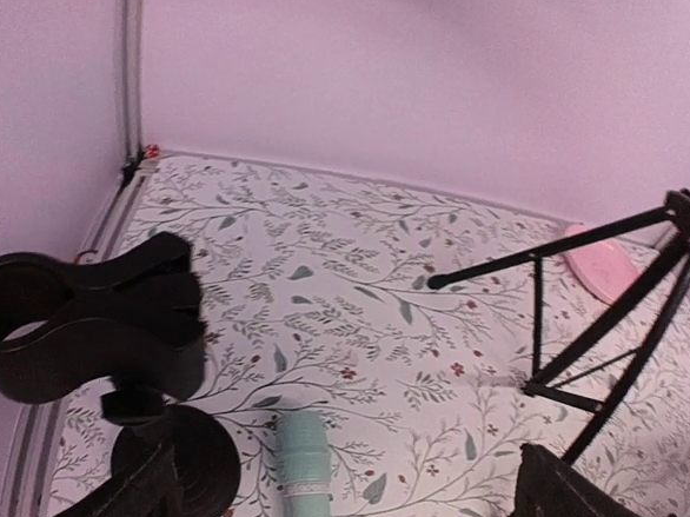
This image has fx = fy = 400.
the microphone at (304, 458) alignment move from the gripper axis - left by 3.3 cm, then down by 16.7 cm
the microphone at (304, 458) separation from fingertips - 21.6 cm
